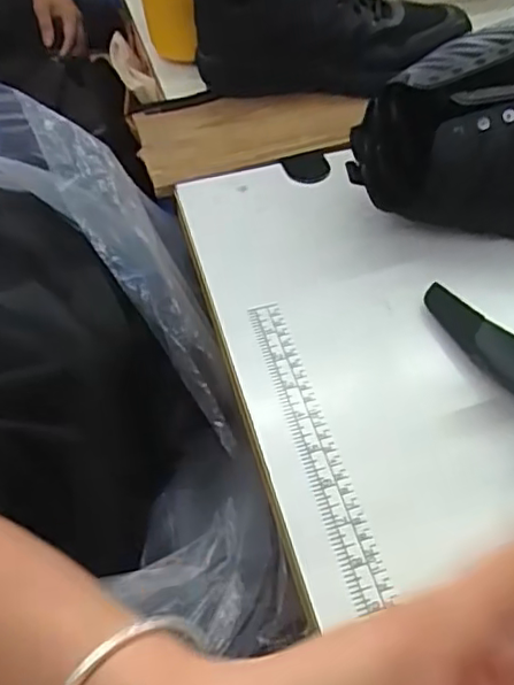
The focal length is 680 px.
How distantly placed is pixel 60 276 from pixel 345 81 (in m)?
0.340

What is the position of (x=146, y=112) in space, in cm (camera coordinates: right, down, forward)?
(-11.1, -23.4, 69.7)

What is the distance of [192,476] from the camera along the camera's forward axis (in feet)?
2.000

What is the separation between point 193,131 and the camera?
2.111ft

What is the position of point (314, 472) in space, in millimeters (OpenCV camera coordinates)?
(35, 78, 407)

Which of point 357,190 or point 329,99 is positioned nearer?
point 357,190

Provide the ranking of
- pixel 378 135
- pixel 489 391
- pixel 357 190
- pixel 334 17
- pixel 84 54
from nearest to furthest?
pixel 489 391 < pixel 378 135 < pixel 357 190 < pixel 334 17 < pixel 84 54

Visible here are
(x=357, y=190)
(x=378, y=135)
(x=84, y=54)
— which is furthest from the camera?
(x=84, y=54)

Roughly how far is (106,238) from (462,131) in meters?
0.273

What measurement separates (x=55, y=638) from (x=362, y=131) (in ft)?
1.210

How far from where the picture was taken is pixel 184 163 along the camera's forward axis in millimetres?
605

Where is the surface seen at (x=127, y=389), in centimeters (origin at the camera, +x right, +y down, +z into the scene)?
(-9.8, 3.5, 53.0)

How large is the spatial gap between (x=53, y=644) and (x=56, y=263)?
306 mm

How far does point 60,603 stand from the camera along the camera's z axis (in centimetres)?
29.0

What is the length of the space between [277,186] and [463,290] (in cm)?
19.2

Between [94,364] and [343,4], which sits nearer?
[94,364]

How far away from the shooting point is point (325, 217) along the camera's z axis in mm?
547

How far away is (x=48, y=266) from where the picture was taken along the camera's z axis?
20.40 inches

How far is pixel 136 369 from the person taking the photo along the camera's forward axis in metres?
0.542

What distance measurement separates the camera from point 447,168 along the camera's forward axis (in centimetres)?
46.0

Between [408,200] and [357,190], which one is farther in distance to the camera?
[357,190]

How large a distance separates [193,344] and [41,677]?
258 mm

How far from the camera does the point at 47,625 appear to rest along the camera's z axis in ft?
0.942
